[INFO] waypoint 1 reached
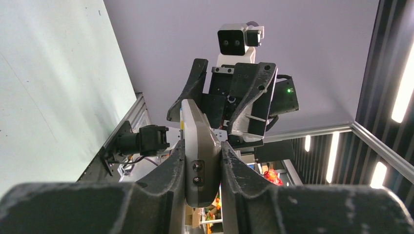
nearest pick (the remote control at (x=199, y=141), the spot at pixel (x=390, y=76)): The remote control at (x=199, y=141)
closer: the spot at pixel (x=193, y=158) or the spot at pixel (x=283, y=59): The spot at pixel (x=193, y=158)
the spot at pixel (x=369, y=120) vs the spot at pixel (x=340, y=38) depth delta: 166.6 cm
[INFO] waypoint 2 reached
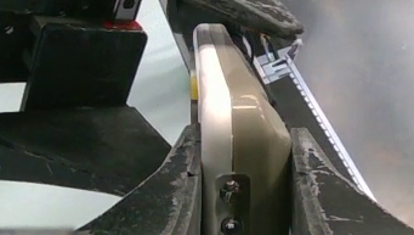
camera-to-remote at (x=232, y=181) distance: 11.0 cm
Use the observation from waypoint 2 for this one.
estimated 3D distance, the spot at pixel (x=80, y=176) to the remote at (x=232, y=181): 11.1 cm
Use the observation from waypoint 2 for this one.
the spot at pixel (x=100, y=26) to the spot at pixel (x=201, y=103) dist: 12.2 cm
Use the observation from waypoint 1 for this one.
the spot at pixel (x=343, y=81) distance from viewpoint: 87.6 cm
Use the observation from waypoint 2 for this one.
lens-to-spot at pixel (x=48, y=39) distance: 21.4 cm
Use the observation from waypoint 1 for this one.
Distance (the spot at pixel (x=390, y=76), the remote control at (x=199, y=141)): 272.9 cm
